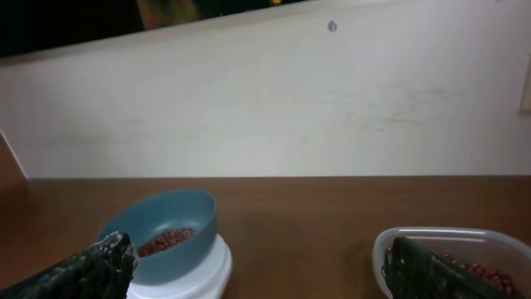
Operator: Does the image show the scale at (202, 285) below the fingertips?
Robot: Yes.
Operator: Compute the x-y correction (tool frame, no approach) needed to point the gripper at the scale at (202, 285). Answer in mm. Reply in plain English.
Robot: Just 82 mm to the left and 239 mm down.
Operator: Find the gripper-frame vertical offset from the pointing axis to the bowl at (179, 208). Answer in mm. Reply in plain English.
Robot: The up/down offset of the bowl at (179, 208) from the tool axis, in the end effector's frame, is 215 mm down.
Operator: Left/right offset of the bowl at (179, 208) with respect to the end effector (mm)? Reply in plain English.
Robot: About 146 mm to the left.
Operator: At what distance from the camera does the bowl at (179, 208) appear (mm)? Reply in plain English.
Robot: It's 464 mm away.
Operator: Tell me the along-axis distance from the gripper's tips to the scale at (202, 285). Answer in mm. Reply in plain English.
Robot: 175 mm.
